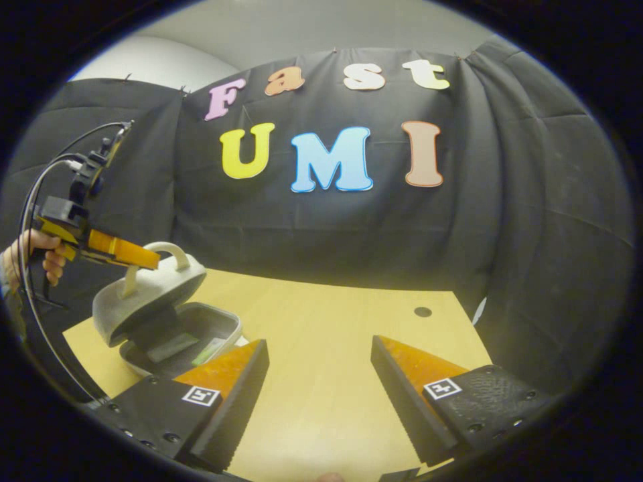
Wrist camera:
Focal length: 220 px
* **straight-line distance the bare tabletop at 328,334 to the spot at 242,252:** 0.61 meters
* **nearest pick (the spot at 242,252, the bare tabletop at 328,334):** the bare tabletop at 328,334
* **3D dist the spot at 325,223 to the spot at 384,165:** 0.33 meters
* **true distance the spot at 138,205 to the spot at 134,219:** 0.08 meters
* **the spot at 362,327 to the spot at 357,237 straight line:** 0.40 meters
